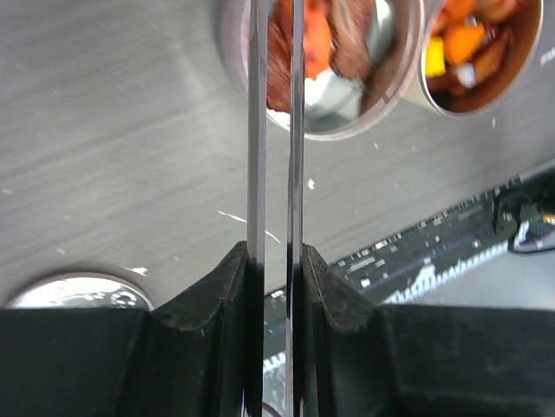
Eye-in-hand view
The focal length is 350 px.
<question>distance camera pixel (190,131)
Use mm. Format: JSON</question>
<answer>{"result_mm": 293}</answer>
<question>how far is it pixel (366,273) to pixel (350,36)
Use mm. Format: JSON</question>
<answer>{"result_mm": 287}</answer>
<question>Which object lies further away from the lens, pixel (323,132) or pixel (472,98)? Format: JSON</question>
<answer>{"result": "pixel (472,98)"}</answer>
